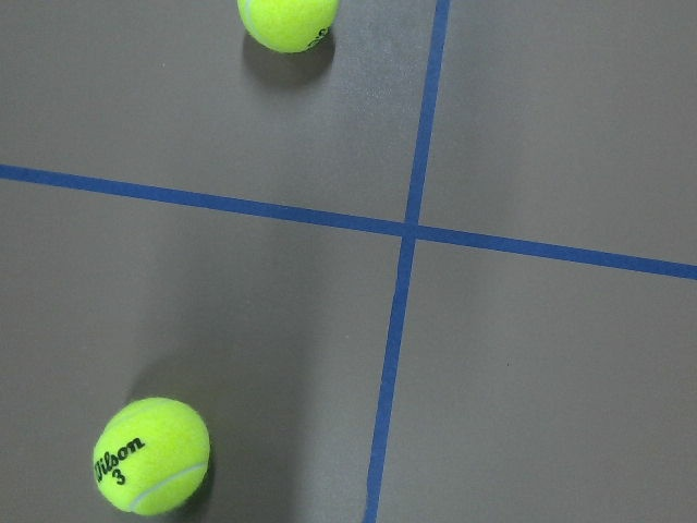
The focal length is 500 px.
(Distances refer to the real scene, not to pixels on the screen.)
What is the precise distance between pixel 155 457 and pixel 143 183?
191 mm

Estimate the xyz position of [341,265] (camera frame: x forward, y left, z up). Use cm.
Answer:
(36.3, 0.5, -0.4)

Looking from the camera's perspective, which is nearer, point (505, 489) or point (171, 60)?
point (505, 489)

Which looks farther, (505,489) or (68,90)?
(68,90)

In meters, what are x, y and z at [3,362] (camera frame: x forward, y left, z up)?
(0.359, 0.247, -0.074)

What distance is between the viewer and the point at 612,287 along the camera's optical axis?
0.361 meters

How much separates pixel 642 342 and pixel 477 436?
0.445ft

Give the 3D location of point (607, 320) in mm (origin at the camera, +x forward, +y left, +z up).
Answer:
(359, -185, -44)

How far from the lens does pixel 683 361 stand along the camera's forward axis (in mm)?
357

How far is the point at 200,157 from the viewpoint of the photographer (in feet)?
1.211

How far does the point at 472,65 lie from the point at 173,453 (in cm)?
33.3

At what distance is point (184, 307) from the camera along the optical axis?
36.1cm

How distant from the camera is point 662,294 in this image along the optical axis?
360mm

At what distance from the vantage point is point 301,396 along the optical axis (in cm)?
35.6

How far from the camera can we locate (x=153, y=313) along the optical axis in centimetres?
36.1

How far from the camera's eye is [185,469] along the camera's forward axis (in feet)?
0.989

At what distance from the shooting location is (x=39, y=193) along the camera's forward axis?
36.8cm

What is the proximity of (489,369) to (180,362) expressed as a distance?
0.723ft

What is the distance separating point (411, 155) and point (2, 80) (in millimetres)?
310

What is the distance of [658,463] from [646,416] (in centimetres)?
3.3
